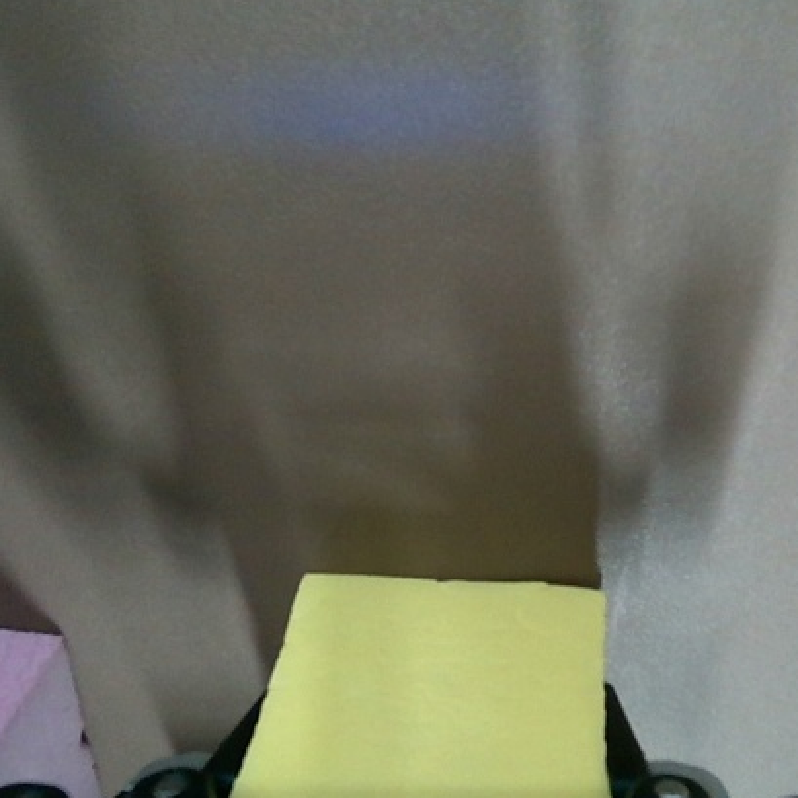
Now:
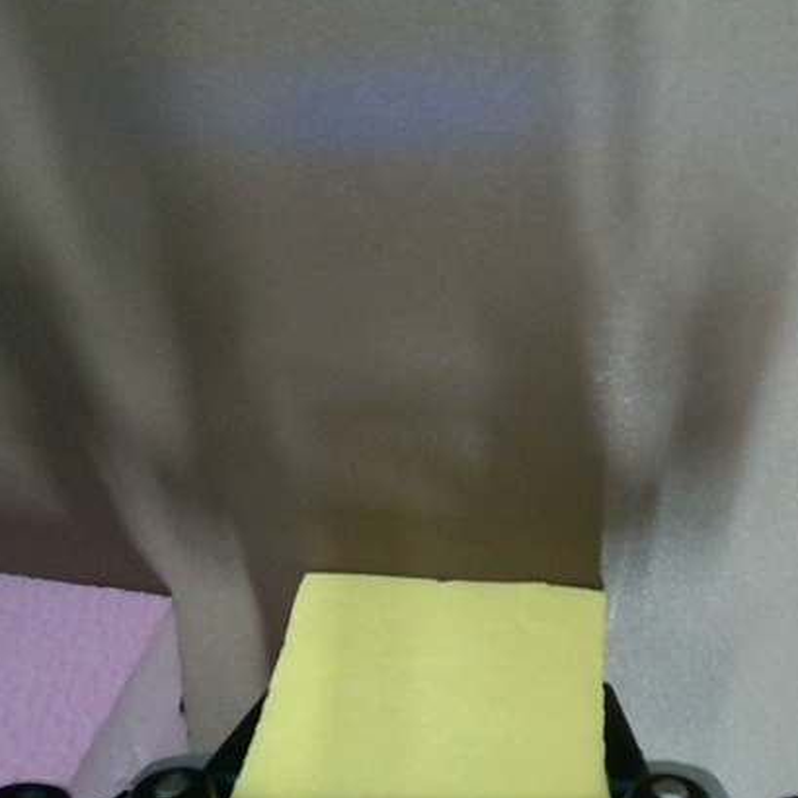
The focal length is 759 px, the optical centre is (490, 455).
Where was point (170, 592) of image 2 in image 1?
[61, 630]
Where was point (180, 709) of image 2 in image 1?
[82, 742]
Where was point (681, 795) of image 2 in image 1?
on the gripper
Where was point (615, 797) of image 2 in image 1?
on the gripper
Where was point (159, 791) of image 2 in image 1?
on the gripper
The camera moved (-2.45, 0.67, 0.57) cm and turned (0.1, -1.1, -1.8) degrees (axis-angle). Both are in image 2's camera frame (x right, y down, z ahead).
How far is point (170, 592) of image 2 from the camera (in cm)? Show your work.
In image 1: (61, 630)
Lens distortion: small
Corrected for the turn = (61, 630) rotated by (-0.1, 1.1, 1.8) degrees = (75, 616)
Shift in x = 75 − 170 = -95 px
Pixels from centre = 75 − 490 = -415 px
Depth = (focal length × move right − pixels from centre × move ahead) / shift = (759 × (-2.45) − (-415) × 0.57) / (-95) = (-1859.55 − (-236.55)) / (-95) = -1623 / (-95) = 17.1 cm
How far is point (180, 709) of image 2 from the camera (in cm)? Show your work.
In image 1: (82, 742)
Lens distortion: small
Corrected for the turn = (82, 742) rotated by (-0.1, 1.1, 1.8) degrees = (92, 728)
Shift in x = 92 − 180 = -88 px
Pixels from centre = 92 − 490 = -398 px
Depth = (focal length × move right − pixels from centre × move ahead) / shift = (759 × (-2.45) − (-398) × 0.57) / (-88) = (-1859.55 − (-226.86)) / (-88) = -1632.69 / (-88) = 18.6 cm
